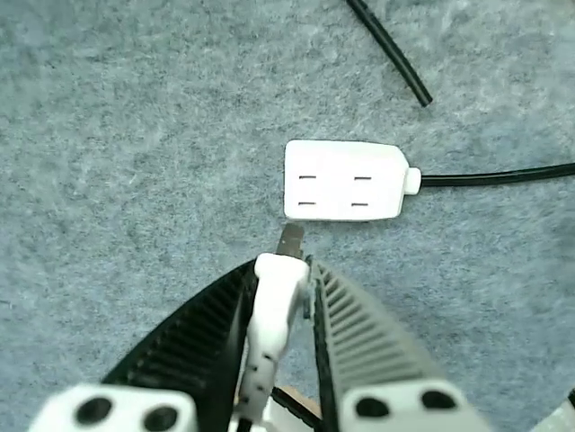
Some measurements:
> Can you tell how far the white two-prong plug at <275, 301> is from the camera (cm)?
11.7 cm
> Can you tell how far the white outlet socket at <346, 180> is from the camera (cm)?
16.4 cm
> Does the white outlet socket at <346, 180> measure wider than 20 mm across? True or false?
true
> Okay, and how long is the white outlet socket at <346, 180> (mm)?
59 mm
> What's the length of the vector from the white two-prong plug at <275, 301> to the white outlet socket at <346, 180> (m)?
0.067 m
